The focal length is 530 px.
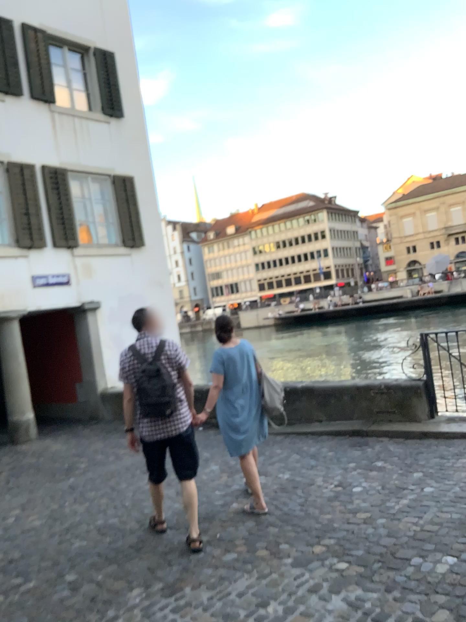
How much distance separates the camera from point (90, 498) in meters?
4.98

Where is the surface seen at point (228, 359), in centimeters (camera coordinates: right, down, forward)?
(-3, 44, 420)

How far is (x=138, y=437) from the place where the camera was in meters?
3.73

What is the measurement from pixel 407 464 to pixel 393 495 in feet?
2.96

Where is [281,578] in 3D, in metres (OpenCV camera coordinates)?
(0.29, 1.58, 3.03)

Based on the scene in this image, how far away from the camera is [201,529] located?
393 centimetres

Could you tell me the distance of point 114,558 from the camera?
11.8ft

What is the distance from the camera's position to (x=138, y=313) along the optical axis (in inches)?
150

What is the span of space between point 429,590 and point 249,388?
194 cm

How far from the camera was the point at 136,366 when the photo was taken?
145 inches

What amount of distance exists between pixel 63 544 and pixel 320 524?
1931 mm

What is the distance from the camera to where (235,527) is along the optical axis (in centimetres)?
389

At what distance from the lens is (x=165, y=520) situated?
13.8 ft

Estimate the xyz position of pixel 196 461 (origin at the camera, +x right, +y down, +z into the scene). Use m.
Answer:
(-0.27, 1.19, 3.98)

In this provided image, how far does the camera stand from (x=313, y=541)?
3.46m
